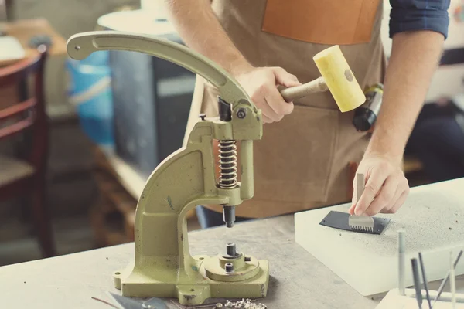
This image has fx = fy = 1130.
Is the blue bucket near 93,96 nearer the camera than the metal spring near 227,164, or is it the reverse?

The metal spring

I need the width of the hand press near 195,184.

32 centimetres

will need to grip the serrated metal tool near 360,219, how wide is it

4 centimetres

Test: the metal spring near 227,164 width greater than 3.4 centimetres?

No

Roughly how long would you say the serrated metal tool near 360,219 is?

9 centimetres

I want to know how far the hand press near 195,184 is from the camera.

159 centimetres

